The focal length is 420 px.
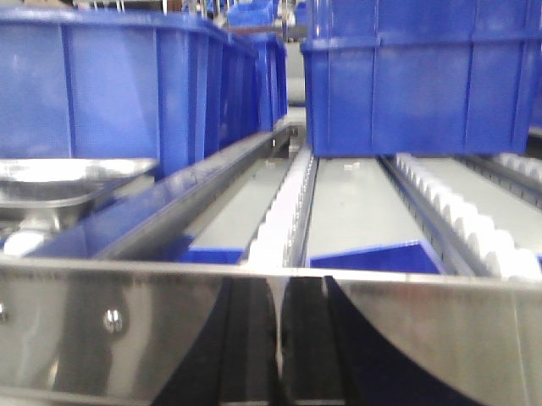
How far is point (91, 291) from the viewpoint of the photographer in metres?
0.18

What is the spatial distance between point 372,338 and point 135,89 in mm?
432

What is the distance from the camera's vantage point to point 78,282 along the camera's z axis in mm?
178

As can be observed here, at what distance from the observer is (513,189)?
0.52 meters

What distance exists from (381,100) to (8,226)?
0.51 meters

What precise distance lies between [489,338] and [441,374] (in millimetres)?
24

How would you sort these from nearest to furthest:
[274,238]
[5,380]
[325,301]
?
[325,301] < [5,380] < [274,238]

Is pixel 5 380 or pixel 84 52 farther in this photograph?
pixel 84 52

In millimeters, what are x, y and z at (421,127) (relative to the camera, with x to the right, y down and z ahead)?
(226, -94, 635)

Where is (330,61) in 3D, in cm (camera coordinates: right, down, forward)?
(8.7, -18.9, 62.0)

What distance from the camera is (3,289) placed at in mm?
178

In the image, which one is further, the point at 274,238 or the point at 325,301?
the point at 274,238

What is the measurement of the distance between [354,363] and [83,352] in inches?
5.59

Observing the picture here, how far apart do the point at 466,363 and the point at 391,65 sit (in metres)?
0.52

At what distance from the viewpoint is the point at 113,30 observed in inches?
17.29

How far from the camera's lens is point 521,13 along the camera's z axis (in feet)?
1.87

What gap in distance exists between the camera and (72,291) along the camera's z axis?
178mm

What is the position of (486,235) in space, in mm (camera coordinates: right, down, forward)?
(153, 33, 302)

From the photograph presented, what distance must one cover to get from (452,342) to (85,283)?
153mm

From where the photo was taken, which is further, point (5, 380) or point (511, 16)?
point (511, 16)

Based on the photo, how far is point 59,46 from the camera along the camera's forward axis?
1.462 feet

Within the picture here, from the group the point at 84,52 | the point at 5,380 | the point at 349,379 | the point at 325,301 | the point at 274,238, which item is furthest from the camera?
the point at 84,52

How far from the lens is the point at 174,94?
45.8cm
